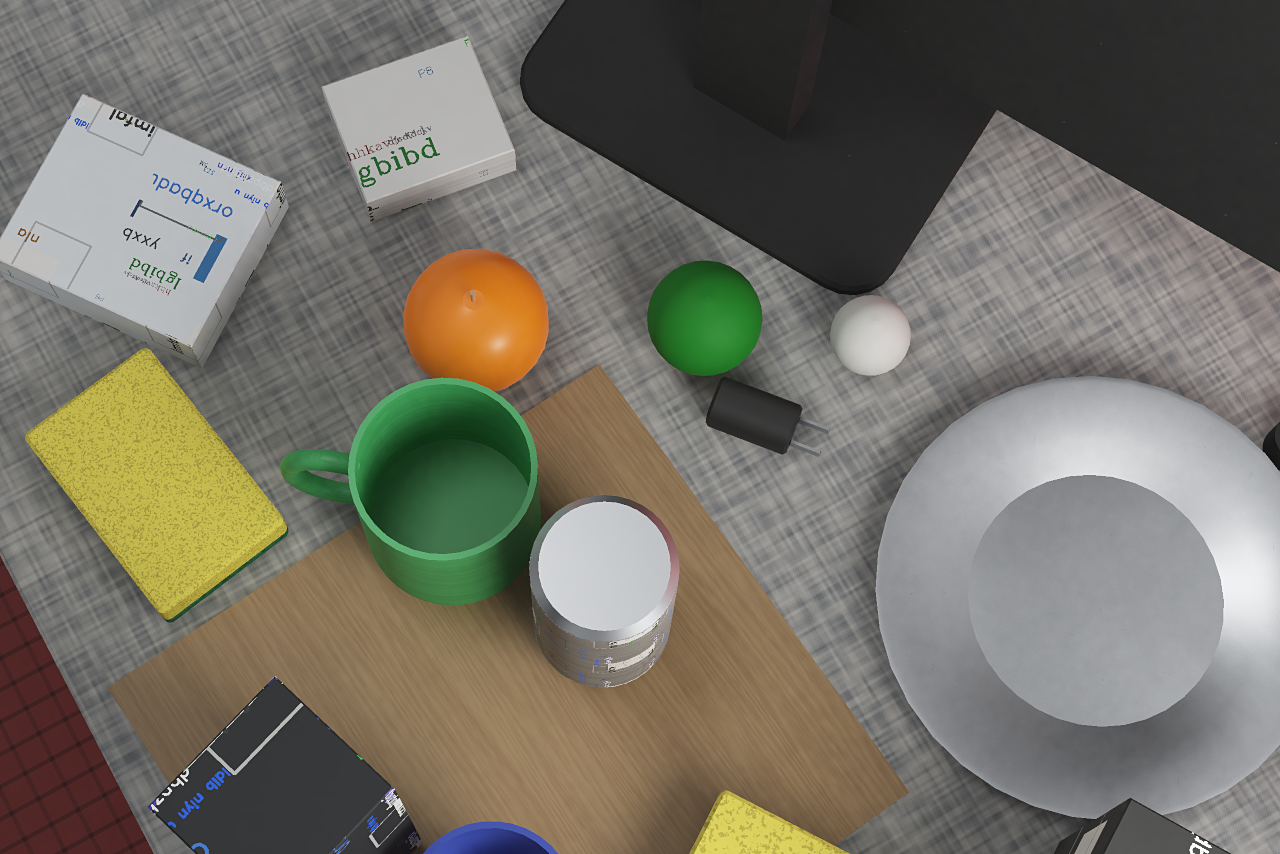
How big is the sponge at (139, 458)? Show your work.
Physical span: about 11.6 cm
Edges: (86, 390), (230, 577)
Apparent span = sqrt((230 - 86)^2 + (577 - 390)^2) = 236 px
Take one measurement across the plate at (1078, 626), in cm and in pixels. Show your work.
Physical span: about 21.6 cm
Edges: (1078, 377), (1078, 816)
Apparent span = 816 - 377 = 439 px
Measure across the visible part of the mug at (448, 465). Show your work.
Physical span: about 9.2 cm
Edges: (370, 548), (509, 403)
Apparent span = sqrt((509 - 370)^2 + (548 - 403)^2) = 201 px
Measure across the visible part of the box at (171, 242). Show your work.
Physical span: about 11.6 cm
Edges: (33, 180), (249, 278)
Apparent span = sqrt((249 - 33)^2 + (278 - 180)^2) = 237 px
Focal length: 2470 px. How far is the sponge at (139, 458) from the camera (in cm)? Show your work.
Distance = focal length * physical span / apparent span = 2470 * 11.6 / 236 = 121.4 cm
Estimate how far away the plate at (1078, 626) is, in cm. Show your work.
Distance = focal length * physical span / apparent span = 2470 * 21.6 / 439 = 121.5 cm
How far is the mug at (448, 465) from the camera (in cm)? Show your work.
Distance = focal length * physical span / apparent span = 2470 * 9.2 / 201 = 113.1 cm
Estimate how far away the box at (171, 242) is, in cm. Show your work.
Distance = focal length * physical span / apparent span = 2470 * 11.6 / 237 = 120.9 cm
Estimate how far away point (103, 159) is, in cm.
122.2
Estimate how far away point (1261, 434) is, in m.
1.233
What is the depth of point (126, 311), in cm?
120.0
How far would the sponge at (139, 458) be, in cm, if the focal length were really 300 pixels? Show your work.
Distance = focal length * physical span / apparent span = 300 * 11.6 / 236 = 14.7 cm
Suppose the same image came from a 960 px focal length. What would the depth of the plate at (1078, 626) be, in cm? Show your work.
Distance = focal length * physical span / apparent span = 960 * 21.6 / 439 = 47.2 cm
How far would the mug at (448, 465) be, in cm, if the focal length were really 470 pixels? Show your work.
Distance = focal length * physical span / apparent span = 470 * 9.2 / 201 = 21.5 cm
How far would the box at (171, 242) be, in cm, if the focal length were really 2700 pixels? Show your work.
Distance = focal length * physical span / apparent span = 2700 * 11.6 / 237 = 132.2 cm
